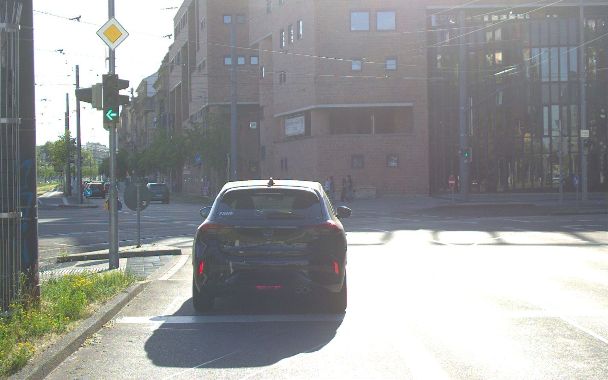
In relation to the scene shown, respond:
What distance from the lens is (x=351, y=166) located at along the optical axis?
7468cm

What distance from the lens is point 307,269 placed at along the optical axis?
11207 millimetres

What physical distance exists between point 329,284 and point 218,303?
4.18 ft

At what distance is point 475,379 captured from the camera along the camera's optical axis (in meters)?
8.19

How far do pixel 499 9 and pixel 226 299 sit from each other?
6665 centimetres

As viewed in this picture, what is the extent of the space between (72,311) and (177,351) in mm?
1764

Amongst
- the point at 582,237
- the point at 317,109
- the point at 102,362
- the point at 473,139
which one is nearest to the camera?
the point at 102,362

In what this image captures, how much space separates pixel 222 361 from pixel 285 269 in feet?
7.58

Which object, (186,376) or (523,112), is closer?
(186,376)

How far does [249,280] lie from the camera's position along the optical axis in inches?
426

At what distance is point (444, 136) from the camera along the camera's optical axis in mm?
74720

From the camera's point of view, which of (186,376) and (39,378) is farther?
(186,376)

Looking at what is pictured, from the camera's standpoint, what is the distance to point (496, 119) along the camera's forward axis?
7287 centimetres

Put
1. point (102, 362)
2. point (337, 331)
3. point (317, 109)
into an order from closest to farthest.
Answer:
point (102, 362) < point (337, 331) < point (317, 109)

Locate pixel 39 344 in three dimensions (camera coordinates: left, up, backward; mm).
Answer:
(2239, -1339, -9260)

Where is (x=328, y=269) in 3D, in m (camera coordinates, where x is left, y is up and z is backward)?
(-0.28, -0.86, -11.30)

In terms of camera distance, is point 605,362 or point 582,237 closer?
point 605,362

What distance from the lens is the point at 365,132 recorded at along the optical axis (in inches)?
2937

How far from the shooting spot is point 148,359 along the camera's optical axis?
898 centimetres

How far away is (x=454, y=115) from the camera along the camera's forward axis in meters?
74.8

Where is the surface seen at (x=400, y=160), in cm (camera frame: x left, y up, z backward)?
(-687, 180, -7593)

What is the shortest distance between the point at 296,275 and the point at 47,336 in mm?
2836

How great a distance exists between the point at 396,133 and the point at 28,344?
6619cm
